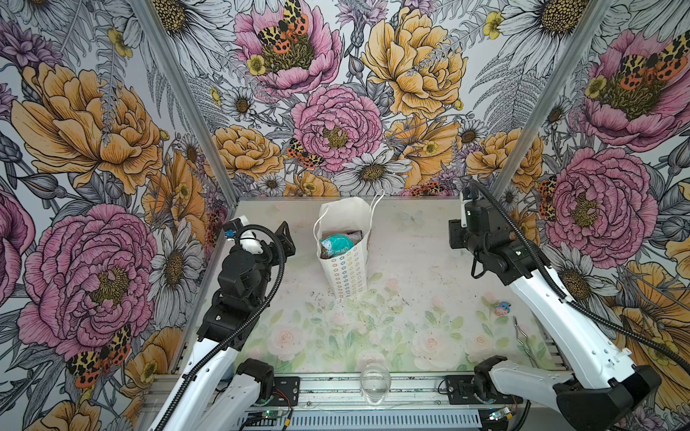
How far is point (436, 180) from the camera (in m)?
1.207
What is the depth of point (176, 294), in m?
0.881
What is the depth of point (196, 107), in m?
0.938
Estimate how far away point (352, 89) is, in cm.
91.3
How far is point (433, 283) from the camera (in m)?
0.971
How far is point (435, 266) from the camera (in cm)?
101.3
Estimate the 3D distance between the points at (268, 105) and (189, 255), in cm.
59.0
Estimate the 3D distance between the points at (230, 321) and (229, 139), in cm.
78.9
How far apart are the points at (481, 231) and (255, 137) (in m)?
0.871
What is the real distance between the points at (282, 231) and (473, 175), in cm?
91.7
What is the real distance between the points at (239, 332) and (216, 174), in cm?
85.4
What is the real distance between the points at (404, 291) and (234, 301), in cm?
60.3
